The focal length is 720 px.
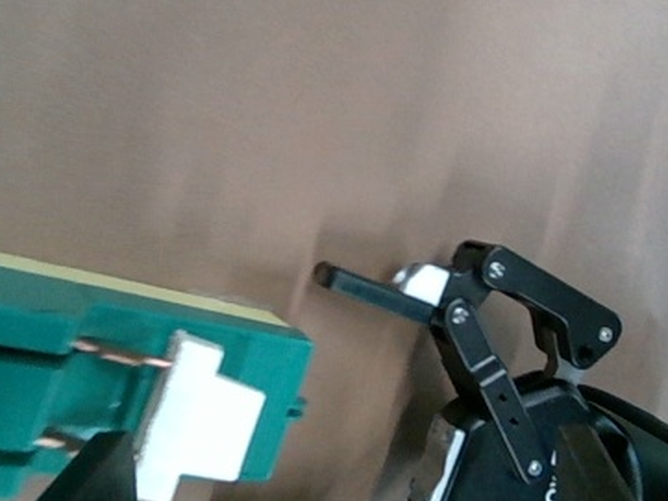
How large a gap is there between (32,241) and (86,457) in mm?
73

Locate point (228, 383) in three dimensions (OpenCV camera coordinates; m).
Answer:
(-0.027, 0.034, 0.190)

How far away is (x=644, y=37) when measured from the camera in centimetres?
30.7

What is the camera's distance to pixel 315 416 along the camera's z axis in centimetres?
25.7

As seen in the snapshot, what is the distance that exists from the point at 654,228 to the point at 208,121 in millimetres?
235

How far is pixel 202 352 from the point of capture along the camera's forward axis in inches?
7.24

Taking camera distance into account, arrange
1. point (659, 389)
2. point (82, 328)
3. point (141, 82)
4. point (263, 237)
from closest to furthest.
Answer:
point (82, 328), point (141, 82), point (263, 237), point (659, 389)

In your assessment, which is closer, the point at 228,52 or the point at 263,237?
the point at 228,52

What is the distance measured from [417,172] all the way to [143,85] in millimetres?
102

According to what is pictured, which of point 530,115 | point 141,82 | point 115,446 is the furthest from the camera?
point 530,115

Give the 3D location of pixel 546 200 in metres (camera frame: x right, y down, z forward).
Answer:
(0.090, -0.021, 0.296)

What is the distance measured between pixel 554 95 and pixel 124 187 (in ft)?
0.574

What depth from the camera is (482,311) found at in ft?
0.950

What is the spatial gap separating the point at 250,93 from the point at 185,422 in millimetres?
96

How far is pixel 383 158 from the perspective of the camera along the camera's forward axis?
0.810ft

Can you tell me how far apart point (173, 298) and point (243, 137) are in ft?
0.171

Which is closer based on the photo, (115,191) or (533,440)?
(115,191)

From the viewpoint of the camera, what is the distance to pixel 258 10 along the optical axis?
0.691ft

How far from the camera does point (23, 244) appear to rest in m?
0.193

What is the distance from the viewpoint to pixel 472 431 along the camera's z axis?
234 mm

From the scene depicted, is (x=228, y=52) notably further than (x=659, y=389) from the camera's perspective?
No

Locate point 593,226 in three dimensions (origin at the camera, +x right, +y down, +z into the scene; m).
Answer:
(0.117, -0.011, 0.316)

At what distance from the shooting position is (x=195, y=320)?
0.190 m
